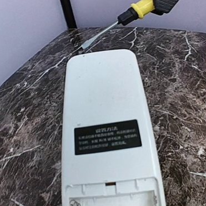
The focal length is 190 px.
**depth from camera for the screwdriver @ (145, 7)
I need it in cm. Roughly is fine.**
roughly 17 centimetres

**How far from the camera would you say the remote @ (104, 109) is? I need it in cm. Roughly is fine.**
roughly 11 centimetres

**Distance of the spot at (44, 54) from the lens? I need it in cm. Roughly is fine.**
roughly 60 centimetres

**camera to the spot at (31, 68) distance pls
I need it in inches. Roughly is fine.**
roughly 21 inches

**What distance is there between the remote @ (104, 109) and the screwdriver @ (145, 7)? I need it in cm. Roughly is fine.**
roughly 13 centimetres

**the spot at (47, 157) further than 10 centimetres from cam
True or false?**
true

